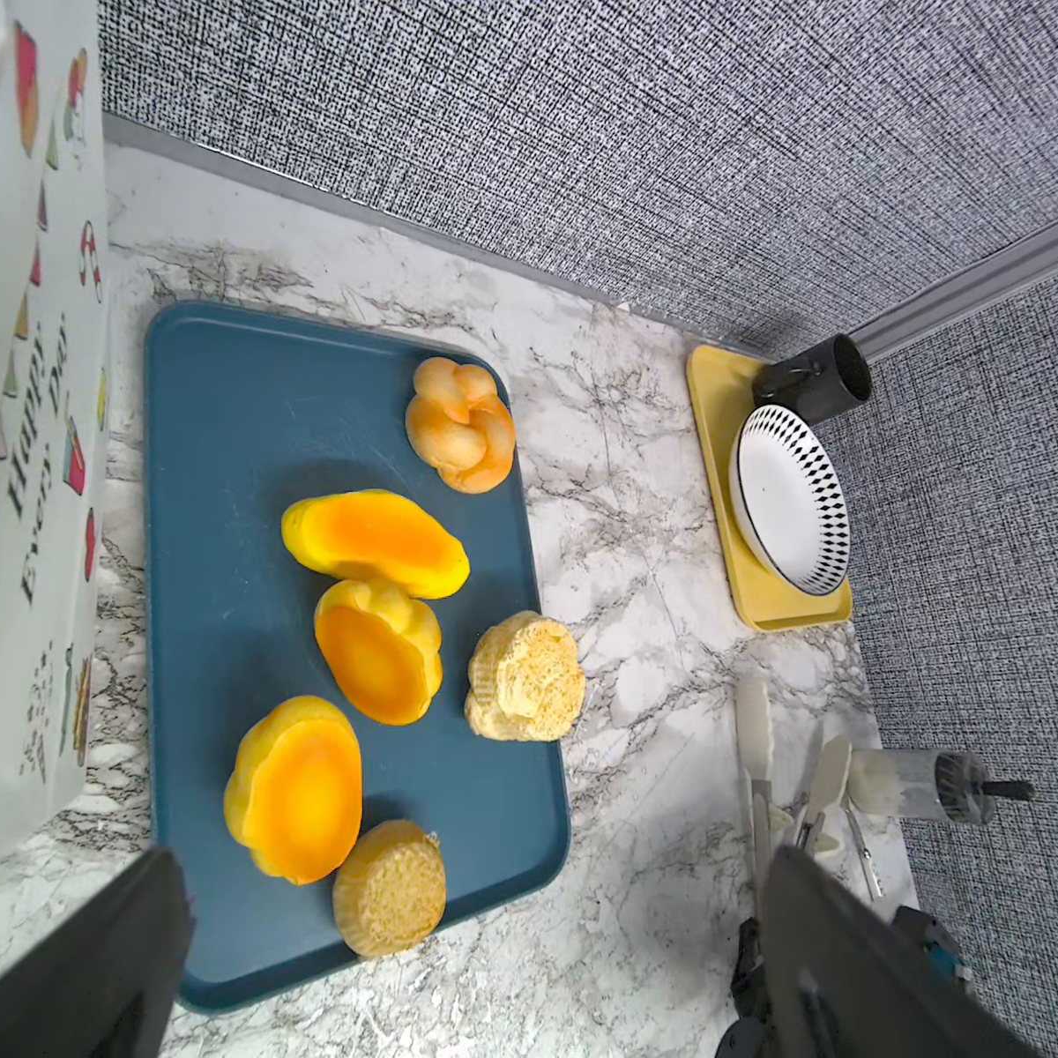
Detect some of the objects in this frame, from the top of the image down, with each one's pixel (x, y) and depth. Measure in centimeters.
1. black mug: [830, 378], 65.9 cm
2. yellow tray: [719, 380], 67.9 cm
3. blue tray: [250, 414], 38.3 cm
4. braided bread roll: [457, 420], 43.0 cm
5. white bowl: [789, 506], 69.2 cm
6. white spatula: [752, 703], 56.8 cm
7. white spatula: [828, 786], 59.5 cm

